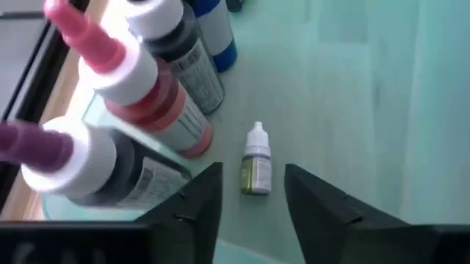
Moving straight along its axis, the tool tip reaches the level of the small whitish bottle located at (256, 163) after 0.04 m.
